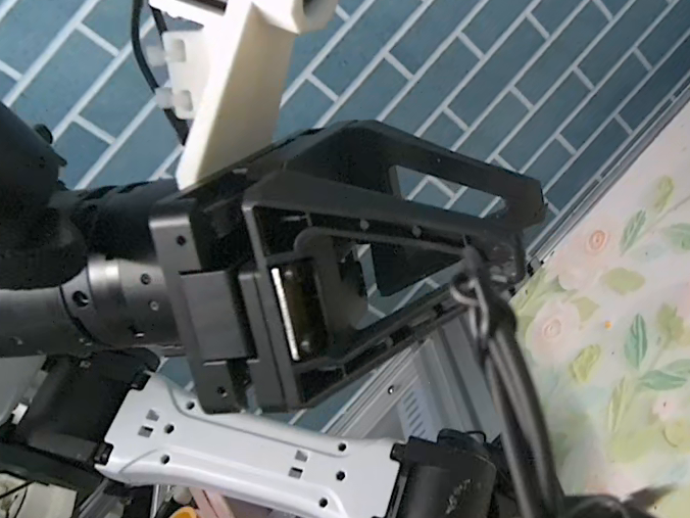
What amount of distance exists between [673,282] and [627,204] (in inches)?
4.38

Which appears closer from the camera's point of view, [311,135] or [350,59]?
[311,135]

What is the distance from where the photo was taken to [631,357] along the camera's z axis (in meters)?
0.565

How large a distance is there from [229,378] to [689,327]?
1.432 feet

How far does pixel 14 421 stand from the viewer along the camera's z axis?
0.506 meters

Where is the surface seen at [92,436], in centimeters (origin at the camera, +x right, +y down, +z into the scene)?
(-14.8, 10.0, 50.9)

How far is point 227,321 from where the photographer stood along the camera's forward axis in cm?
22.0

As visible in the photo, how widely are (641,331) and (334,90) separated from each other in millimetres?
356

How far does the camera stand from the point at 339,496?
1.597ft

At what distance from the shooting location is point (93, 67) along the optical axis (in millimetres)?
638

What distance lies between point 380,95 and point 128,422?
0.344 metres

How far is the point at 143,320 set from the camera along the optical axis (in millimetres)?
263

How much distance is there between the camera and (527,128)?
2.359 feet

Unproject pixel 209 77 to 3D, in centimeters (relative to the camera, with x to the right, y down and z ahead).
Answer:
(-4.0, -5.4, 23.2)

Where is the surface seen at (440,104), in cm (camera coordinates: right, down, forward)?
(9.9, -14.7, 69.5)

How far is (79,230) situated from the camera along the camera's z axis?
261 millimetres

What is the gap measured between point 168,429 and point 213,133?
1.027 feet

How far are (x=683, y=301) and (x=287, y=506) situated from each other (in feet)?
1.110

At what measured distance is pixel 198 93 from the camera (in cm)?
23.8
